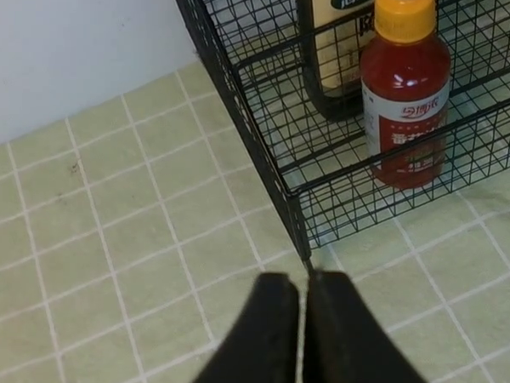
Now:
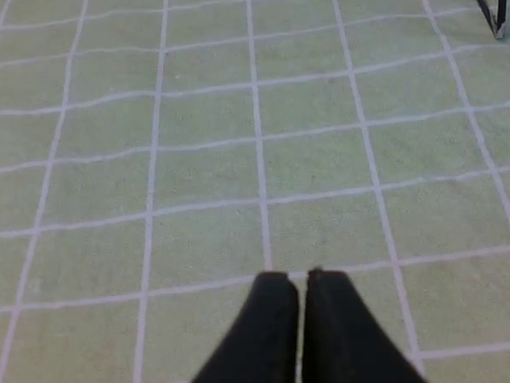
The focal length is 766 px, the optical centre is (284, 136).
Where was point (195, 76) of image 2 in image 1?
[93, 378]
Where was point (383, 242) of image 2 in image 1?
out of view
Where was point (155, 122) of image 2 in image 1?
out of view
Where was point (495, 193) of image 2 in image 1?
out of view
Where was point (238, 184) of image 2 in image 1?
out of view
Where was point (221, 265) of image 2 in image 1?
out of view
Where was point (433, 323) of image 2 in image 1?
out of view
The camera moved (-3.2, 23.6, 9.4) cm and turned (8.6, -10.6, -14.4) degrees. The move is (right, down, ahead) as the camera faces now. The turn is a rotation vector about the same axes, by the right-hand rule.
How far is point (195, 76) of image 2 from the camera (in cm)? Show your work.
In image 1: (93, 378)
Lens distortion: small
Without the rotation = (93, 378) rotated by (-8.6, 10.6, 14.4) degrees = (162, 459)
Parallax in y = 459 - 76 = 383 px
Pixels from centre = 459 - 136 = 323 px
Depth = (focal length * move down - pixels from centre * move ahead) / parallax = (766 * 23.6 - 323 * 9.4) / 383 = (18077.6 - 3036.2) / 383 = 15041.4 / 383 = 39.3 cm
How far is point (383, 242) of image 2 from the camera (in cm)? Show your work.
In image 1: out of view, so can't triangulate
Depth by eye: about 30.0 cm
